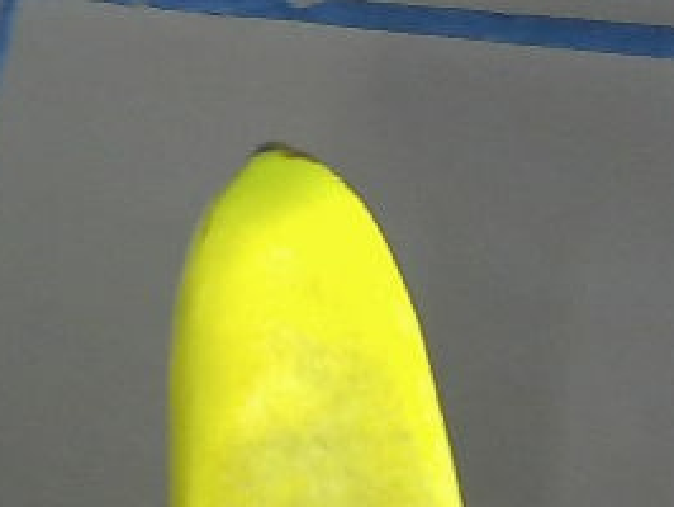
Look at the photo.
Prompt: Would you say point (642, 44) or point (26, 254) is farther from the camera?
Response: That would be point (26, 254).

Prompt: Find the depth of point (297, 472).
Response: Approximately 135 mm.

Prompt: What distance is point (442, 505) from the camera at?
Response: Somewhere near 139 mm.

Prompt: How far is point (518, 173) from where the picture was taken?
Response: I'd say 378 mm.

Prompt: Point (219, 8) is how far from the camera?
Response: Roughly 428 mm.

Prompt: Give me the range from the camera to point (424, 226).
Response: Looks like 387 mm.

